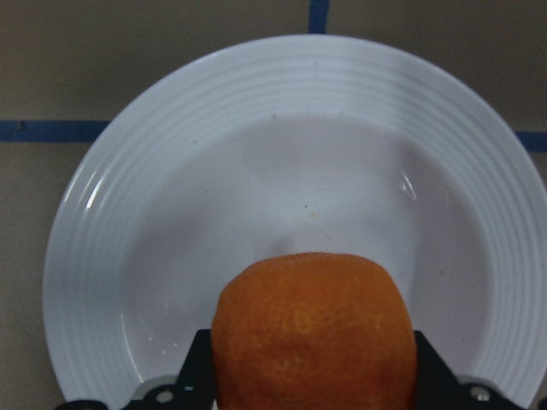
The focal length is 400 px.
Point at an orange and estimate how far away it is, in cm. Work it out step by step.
Position in the image: (312, 333)
Opposite edges: (211, 331), (412, 331)
Size in the image = 412 − 211 = 201 px
Real size ≈ 7.4 cm
Distance from the camera = focal length × real size / size in the image = 400 × 7.4 / 201 = 14.7 cm
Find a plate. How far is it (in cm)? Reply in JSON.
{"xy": [289, 144], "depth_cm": 18.3}
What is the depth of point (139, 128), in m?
0.169
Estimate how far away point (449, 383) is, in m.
0.113
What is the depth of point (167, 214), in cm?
18.3
